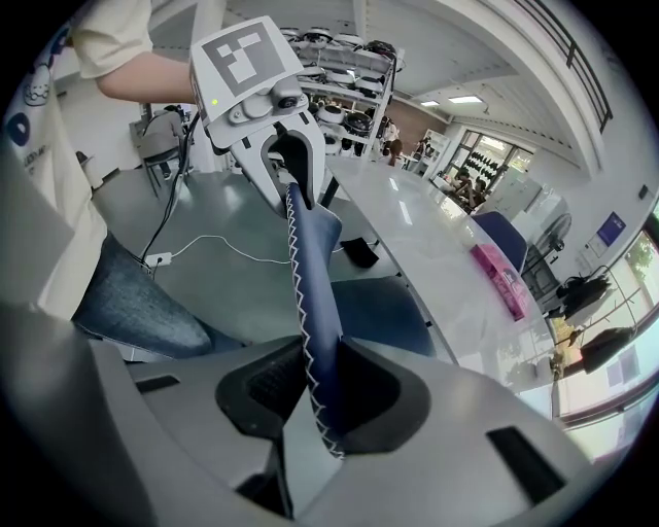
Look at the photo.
true distance the point at (348, 231) to the point at (352, 117) = 1.27 m
direct distance the point at (332, 207)–the point at (243, 214) = 0.98 m
distance camera to the point at (348, 231) = 1.55 m
